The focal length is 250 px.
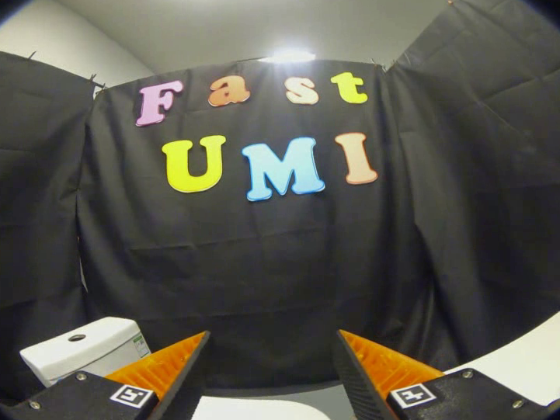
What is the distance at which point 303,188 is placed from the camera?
1.09m

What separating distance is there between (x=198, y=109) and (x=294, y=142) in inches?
22.73

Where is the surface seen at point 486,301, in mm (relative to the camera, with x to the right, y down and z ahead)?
(694, 332, 585)

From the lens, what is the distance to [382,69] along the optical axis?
122.1 cm

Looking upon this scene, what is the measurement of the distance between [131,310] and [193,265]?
40.6 cm

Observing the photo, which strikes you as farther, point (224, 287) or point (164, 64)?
point (164, 64)

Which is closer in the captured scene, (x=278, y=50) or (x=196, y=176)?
(x=196, y=176)

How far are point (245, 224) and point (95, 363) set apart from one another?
33.10 inches

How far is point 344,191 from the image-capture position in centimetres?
109.2

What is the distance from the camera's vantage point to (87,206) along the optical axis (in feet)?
3.33

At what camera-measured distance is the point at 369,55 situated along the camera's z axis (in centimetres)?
245.1

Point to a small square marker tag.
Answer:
(131, 395)

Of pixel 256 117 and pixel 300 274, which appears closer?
pixel 300 274

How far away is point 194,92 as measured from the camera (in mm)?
1256

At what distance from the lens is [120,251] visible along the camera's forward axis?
1.01 meters

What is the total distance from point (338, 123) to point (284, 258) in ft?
2.57

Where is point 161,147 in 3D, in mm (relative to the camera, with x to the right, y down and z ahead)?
(-602, -378, 1166)

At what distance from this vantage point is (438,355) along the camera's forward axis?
2.309 feet
